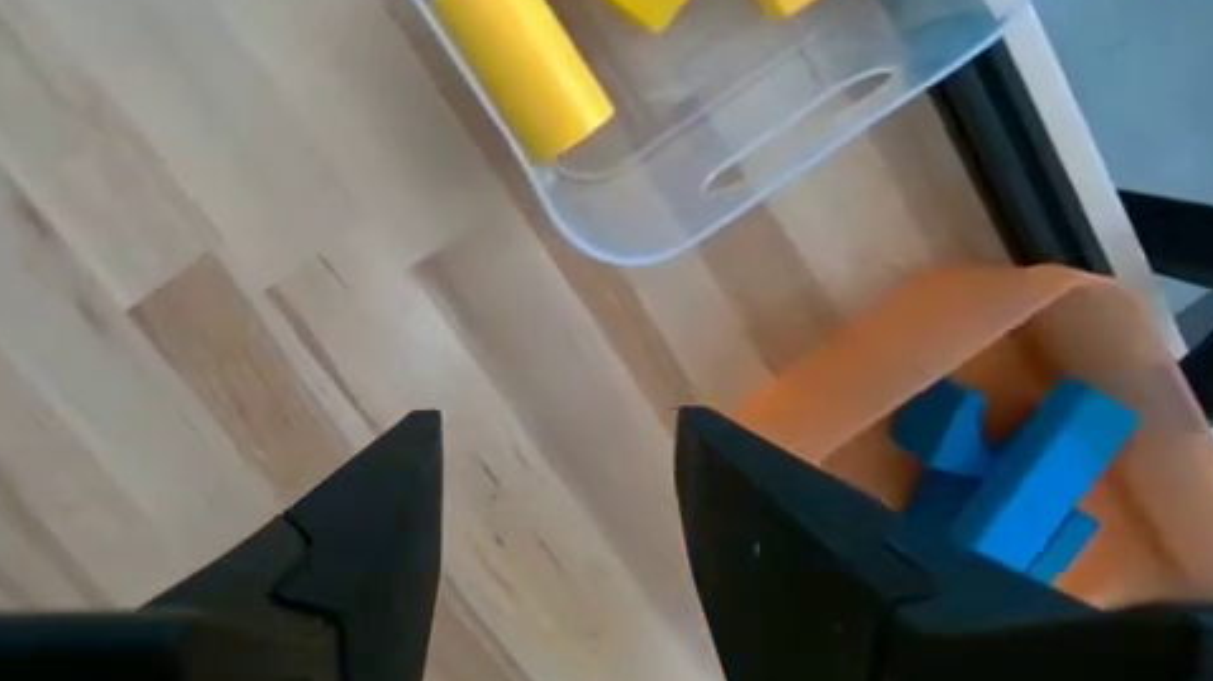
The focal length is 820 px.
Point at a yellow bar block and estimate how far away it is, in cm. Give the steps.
Position in the image: (490, 6)
Opposite edges: (482, 80), (563, 29)
Span in pixels = √((563 − 482)² + (80 − 29)²) = 96 px
True span ≈ 2.9 cm
Depth = focal length × true span ÷ span in pixels = 820 × 2.9 ÷ 96 = 24.8 cm
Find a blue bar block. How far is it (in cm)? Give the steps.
Position in the image: (1059, 454)
Opposite edges: (1007, 446), (1077, 501)
Span in pixels = √((1077 − 1007)² + (501 − 446)²) = 89 px
True span ≈ 2.8 cm
Depth = focal length × true span ÷ span in pixels = 820 × 2.8 ÷ 89 = 25.8 cm
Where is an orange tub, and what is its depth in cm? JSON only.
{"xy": [991, 322], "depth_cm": 24.5}
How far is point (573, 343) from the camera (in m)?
0.302
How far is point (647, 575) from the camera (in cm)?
32.7
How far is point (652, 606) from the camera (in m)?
0.331
